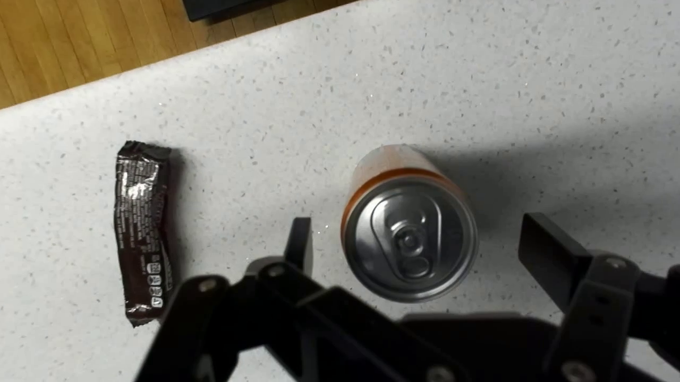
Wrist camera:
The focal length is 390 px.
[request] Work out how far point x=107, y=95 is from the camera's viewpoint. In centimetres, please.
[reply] 25.3 centimetres
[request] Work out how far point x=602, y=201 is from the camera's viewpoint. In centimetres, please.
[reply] 25.2 centimetres
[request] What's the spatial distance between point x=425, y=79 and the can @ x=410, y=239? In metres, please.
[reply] 0.131 metres
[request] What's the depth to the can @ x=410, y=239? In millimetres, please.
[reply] 149 millimetres
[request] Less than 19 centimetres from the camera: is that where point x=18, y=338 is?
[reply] no
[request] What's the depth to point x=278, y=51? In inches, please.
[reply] 9.6 inches
